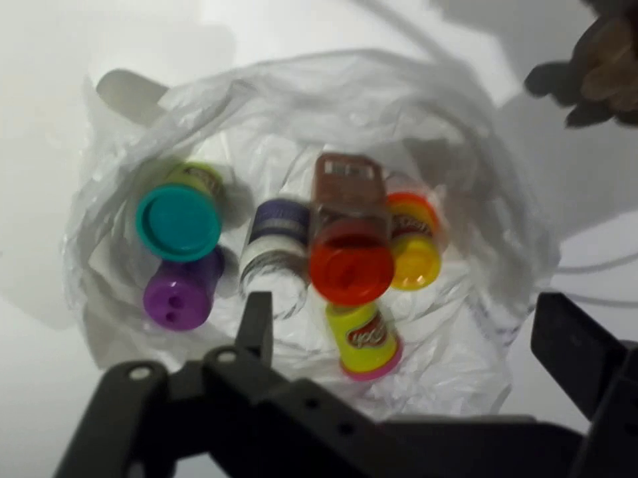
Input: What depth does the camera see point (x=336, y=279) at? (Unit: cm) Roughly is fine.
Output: 25 cm
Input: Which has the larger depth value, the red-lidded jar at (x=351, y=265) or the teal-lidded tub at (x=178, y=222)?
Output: the teal-lidded tub
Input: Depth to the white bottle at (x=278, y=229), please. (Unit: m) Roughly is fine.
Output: 0.28 m
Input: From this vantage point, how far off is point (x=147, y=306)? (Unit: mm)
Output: 319 mm
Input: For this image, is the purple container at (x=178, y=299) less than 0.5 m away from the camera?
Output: yes
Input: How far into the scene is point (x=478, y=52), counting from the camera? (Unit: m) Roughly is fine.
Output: 0.29 m
